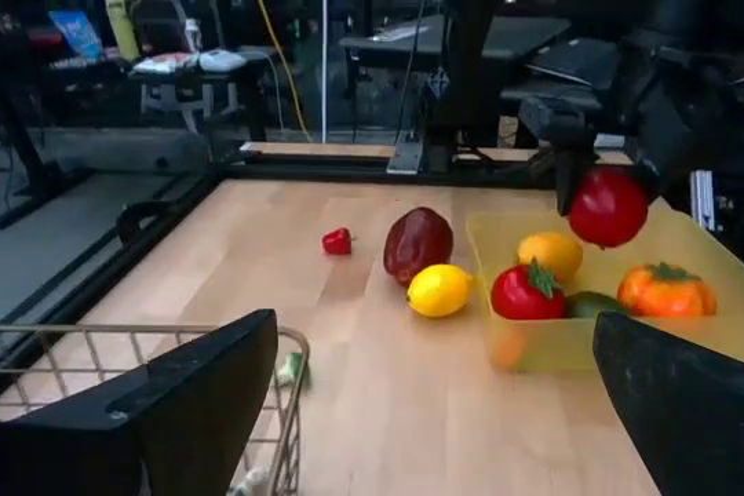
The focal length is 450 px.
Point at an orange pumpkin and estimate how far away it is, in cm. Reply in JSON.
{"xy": [663, 291], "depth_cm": 40.0}
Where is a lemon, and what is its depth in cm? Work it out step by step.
Location: (440, 288)
Opposite edges: (408, 291), (470, 291)
Span in the image = 470 − 408 = 62 px
Physical span ≈ 6.2 cm
Depth = focal length × physical span ÷ span in the image = 450 × 6.2 ÷ 62 = 45.0 cm
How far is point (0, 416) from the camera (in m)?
0.367
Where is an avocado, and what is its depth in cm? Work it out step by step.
Location: (586, 303)
Opposite edges: (568, 304), (620, 304)
Span in the image = 620 − 568 = 52 px
Physical span ≈ 4.5 cm
Depth = focal length × physical span ÷ span in the image = 450 × 4.5 ÷ 52 = 38.9 cm
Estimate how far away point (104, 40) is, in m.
2.065
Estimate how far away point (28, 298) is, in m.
1.775
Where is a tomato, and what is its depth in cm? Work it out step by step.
Location: (608, 208)
Opposite edges: (592, 242), (626, 175)
Span in the image = √((626 − 592)² + (242 − 175)²) = 75 px
Physical span ≈ 6.1 cm
Depth = focal length × physical span ÷ span in the image = 450 × 6.1 ÷ 75 = 36.6 cm
